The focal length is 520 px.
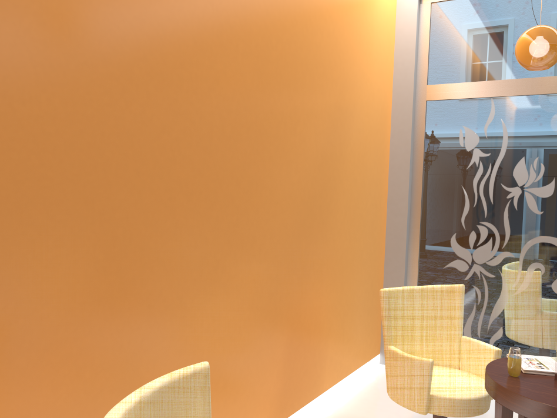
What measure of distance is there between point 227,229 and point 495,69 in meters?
3.08

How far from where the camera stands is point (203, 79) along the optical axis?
100 inches

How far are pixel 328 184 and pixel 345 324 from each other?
1203 millimetres

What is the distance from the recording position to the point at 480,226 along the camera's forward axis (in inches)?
181

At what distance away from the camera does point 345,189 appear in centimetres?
410

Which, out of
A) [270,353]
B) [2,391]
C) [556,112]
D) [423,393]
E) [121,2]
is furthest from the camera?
[556,112]

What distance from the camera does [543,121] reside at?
435 cm

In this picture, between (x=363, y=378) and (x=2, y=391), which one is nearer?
(x=2, y=391)

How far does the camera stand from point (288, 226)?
334cm

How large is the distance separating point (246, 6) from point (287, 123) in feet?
2.46

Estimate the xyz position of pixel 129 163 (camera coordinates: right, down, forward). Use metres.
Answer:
(-0.62, -0.19, 2.16)

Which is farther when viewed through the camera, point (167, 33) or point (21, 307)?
point (167, 33)

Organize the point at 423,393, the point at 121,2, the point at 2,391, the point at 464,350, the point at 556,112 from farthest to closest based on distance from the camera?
the point at 556,112 > the point at 464,350 > the point at 423,393 > the point at 121,2 > the point at 2,391

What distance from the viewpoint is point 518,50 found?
3.50m

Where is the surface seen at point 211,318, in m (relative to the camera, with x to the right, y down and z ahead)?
(-0.35, 0.57, 2.70)

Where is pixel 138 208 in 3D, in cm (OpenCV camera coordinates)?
(-60, 0, 222)

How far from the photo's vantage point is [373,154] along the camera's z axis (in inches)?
181

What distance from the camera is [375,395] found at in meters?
4.19

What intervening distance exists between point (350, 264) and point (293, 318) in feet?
3.17

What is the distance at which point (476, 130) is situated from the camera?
4.61 metres

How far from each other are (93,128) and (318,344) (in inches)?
96.3

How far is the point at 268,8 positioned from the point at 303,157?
96cm

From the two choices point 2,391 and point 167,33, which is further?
point 167,33
